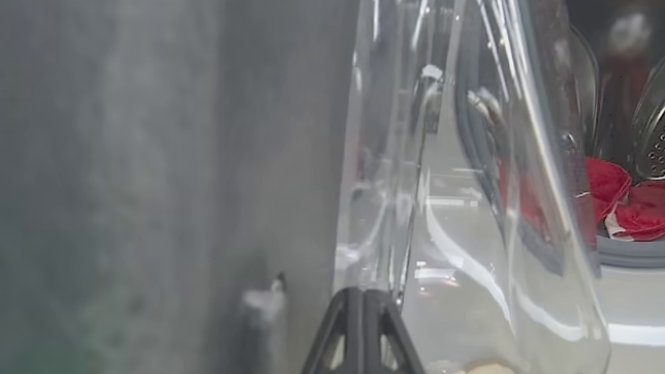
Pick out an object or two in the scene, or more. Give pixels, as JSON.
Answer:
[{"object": "bowl", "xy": [478, 162]}]

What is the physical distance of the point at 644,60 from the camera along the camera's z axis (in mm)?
681

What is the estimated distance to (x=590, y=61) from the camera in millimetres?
698

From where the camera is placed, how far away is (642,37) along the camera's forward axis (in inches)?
26.48

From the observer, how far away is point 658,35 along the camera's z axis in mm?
666

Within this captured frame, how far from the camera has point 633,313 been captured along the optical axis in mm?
466

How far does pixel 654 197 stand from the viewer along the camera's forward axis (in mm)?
495

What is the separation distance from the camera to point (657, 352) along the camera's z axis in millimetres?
456
